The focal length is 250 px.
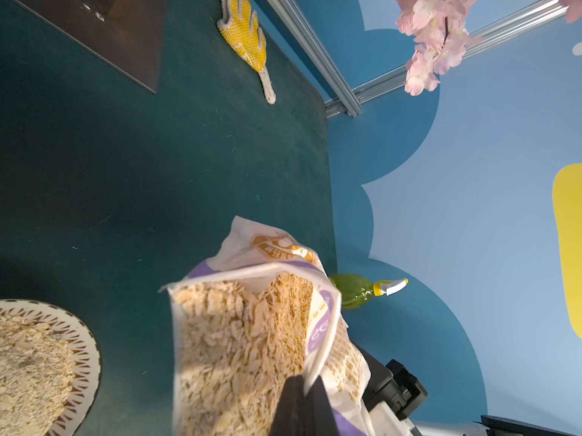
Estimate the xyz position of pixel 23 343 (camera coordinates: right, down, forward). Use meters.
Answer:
(-0.185, 0.082, 0.182)

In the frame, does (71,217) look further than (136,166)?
No

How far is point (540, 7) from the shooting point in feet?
1.757

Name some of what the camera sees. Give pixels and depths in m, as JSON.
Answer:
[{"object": "heaped breakfast bowl", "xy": [85, 345], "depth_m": 0.204}]

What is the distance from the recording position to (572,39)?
20.59 inches

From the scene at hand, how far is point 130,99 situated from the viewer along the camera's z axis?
12.32 inches

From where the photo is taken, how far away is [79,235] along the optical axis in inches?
10.00

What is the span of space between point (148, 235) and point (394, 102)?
68.2 cm

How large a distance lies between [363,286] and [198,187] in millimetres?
442

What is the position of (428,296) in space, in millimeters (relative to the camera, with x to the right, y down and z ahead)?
(359, 192, 624)

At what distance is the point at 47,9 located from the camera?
26.4 cm

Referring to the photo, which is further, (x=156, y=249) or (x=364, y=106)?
(x=364, y=106)

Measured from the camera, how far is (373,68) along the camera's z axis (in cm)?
68.3

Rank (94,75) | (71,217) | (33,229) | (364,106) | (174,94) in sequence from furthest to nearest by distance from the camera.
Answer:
(364,106), (174,94), (94,75), (71,217), (33,229)

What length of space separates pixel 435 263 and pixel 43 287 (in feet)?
2.326

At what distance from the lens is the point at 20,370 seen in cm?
17.5

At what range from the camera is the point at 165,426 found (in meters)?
0.286

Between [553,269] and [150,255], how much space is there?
2.503 feet
